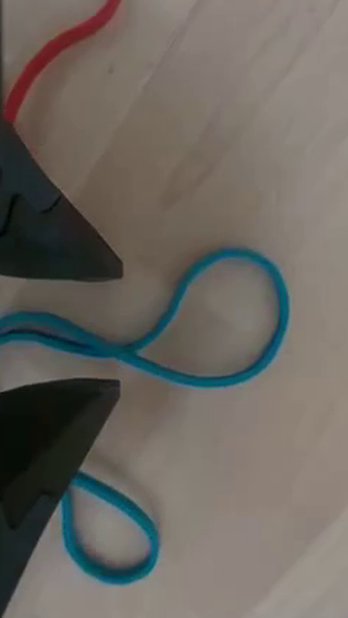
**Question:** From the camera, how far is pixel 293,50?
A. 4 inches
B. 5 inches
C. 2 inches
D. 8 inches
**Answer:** A

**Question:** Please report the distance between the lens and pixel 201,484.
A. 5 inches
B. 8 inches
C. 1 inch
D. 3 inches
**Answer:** A

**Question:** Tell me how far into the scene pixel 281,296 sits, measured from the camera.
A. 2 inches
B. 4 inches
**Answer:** B

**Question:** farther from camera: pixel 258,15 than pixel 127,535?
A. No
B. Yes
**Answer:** A

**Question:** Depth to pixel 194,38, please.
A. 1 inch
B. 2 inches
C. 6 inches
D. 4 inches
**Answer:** D

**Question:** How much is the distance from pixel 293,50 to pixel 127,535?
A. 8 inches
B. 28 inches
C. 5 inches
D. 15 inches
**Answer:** C

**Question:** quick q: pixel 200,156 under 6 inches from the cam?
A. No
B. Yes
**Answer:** B

